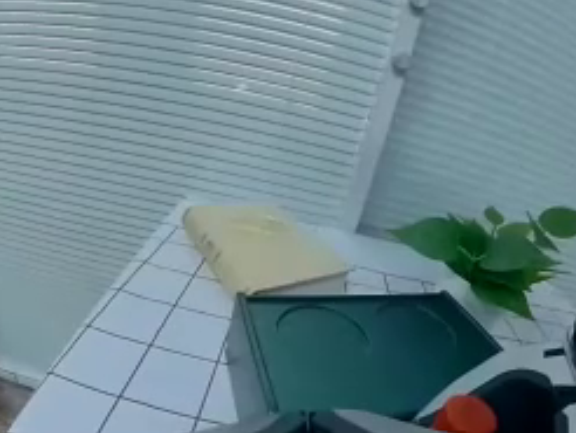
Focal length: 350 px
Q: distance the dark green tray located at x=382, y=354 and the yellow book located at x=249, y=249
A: 22.7 centimeters
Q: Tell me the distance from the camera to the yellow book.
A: 45.2 centimeters
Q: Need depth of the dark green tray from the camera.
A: 29.6 centimeters
